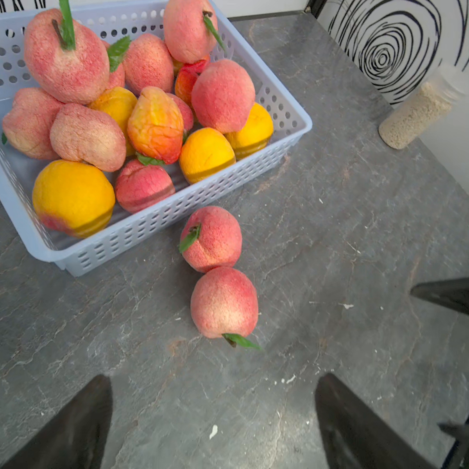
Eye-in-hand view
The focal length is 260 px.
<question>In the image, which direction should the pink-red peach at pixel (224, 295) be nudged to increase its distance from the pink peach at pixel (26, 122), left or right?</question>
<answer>right</answer>
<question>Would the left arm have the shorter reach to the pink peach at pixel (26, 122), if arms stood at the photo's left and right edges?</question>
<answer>yes</answer>
